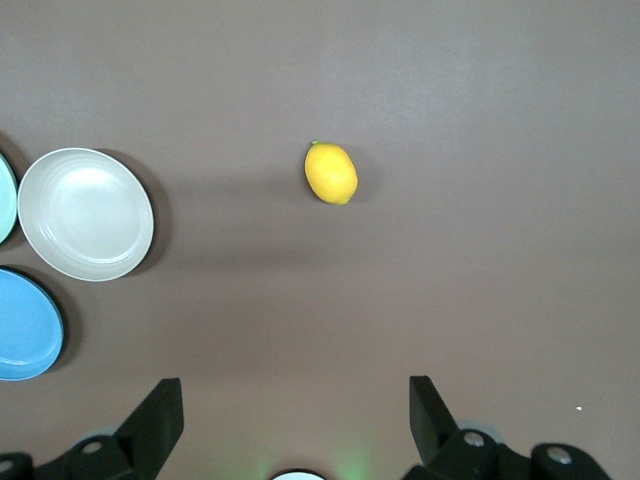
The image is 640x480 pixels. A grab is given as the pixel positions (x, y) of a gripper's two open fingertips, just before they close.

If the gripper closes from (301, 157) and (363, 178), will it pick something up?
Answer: Yes

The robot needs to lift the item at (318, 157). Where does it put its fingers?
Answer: [[297, 171], [364, 177]]

